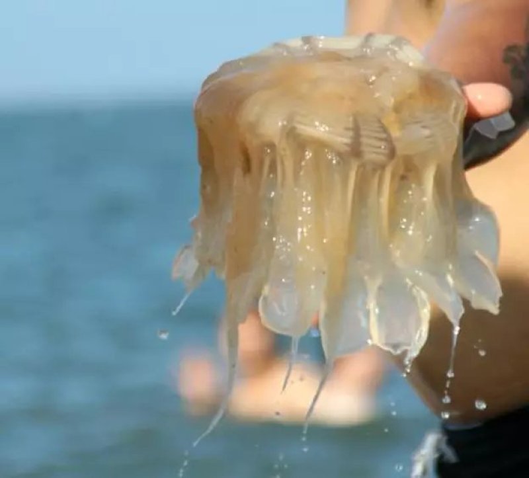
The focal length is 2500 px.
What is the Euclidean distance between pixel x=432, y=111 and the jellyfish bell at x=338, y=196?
0.06 m
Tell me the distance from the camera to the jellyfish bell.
1.26 m
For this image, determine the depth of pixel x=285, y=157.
1.25 m
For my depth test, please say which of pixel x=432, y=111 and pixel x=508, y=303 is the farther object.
Pixel x=508, y=303
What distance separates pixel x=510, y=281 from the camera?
1.49 m
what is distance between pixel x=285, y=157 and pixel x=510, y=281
0.28 m
